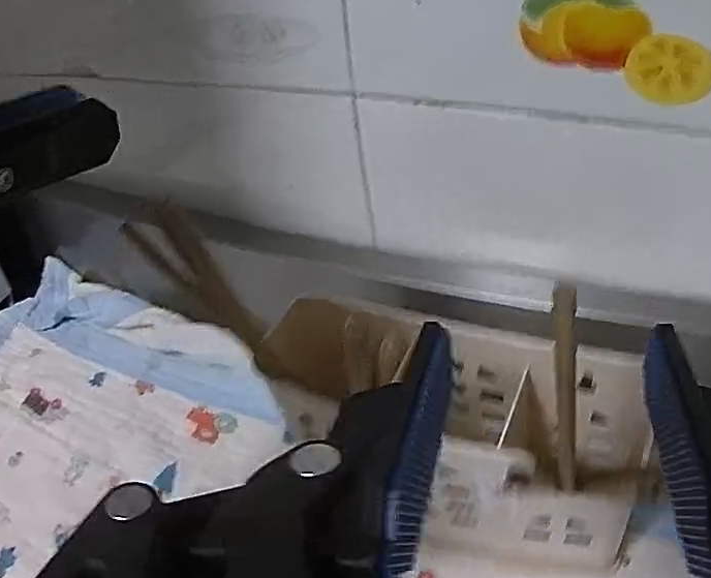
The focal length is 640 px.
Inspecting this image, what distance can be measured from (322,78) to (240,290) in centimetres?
18.6

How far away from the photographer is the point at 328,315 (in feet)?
1.17

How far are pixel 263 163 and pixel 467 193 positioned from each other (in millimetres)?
149

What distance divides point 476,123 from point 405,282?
4.54 inches

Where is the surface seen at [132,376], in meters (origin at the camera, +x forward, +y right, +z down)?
(0.532, -0.198, 0.080)

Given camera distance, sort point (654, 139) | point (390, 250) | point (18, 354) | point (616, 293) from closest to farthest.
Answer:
point (654, 139) < point (616, 293) < point (390, 250) < point (18, 354)

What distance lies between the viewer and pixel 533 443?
1.125 feet

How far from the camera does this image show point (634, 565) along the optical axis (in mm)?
336

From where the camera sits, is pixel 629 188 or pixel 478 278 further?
pixel 478 278

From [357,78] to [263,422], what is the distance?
0.862 ft

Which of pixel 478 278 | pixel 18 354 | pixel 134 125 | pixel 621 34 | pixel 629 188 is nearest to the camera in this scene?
pixel 621 34

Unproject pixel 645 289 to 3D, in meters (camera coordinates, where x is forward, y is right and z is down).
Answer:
(0.354, 0.172, 0.003)

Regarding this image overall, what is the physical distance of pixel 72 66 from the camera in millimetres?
473

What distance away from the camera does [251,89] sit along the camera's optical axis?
395mm

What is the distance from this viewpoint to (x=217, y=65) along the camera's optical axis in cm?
39.6

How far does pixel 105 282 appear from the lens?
596 mm

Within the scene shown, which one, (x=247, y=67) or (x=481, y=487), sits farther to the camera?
(x=247, y=67)

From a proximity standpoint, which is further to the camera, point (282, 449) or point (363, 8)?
point (282, 449)

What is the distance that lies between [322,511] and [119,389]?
484 mm

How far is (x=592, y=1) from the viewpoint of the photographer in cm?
26.1

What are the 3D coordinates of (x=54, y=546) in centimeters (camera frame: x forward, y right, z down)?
(41.2, -23.6, 19.4)

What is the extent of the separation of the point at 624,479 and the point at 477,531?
0.10 m

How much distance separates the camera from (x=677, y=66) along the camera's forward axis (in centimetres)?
26.1
